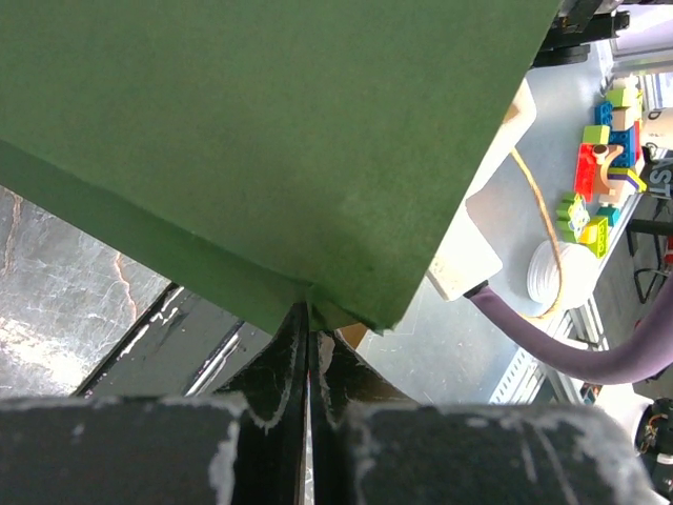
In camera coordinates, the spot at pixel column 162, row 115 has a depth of 117mm.
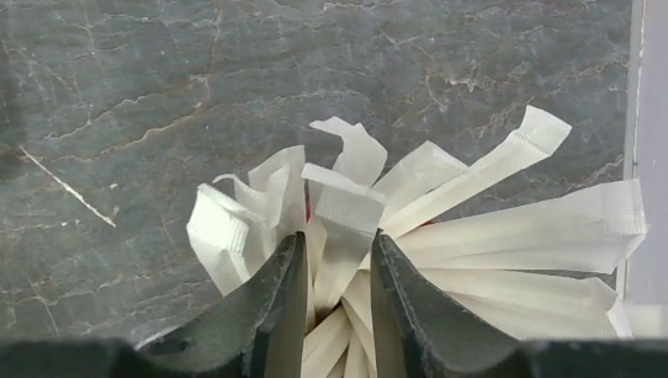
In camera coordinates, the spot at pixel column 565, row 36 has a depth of 374mm.
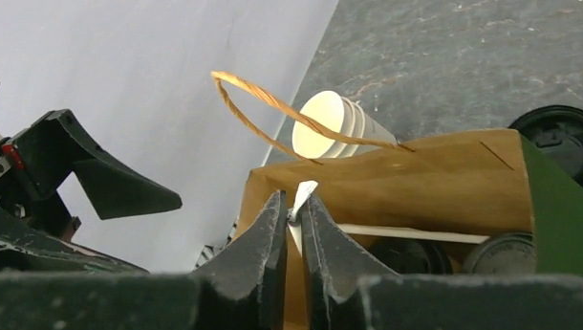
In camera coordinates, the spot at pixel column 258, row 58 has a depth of 851mm.
